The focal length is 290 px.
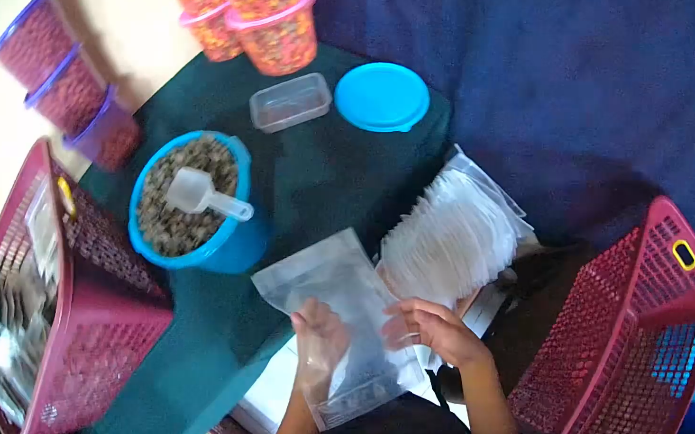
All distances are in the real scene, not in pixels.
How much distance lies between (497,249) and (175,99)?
932mm

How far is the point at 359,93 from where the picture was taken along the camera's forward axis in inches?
23.29

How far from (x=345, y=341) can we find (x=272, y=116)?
0.501 meters

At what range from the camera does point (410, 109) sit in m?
0.579

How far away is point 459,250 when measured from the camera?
56.6 cm

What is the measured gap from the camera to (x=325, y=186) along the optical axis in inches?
22.38

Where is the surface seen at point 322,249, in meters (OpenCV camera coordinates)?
(-0.031, 0.040, 0.356)

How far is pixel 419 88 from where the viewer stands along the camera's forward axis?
58.9cm

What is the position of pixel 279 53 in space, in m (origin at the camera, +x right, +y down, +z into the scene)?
(-0.159, -0.379, 0.589)

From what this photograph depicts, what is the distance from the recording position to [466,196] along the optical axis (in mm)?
587

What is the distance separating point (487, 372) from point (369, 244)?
1.221ft

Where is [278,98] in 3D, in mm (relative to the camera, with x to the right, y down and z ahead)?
(-160, -274, 620)

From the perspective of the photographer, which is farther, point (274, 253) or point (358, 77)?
point (358, 77)

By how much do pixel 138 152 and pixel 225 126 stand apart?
250 millimetres

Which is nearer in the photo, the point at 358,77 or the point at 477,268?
the point at 477,268

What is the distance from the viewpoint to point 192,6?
528 mm

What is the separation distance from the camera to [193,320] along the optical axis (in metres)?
0.475

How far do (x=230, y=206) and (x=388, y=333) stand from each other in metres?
0.241

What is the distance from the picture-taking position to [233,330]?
0.462 meters

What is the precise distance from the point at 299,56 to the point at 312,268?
1.765ft
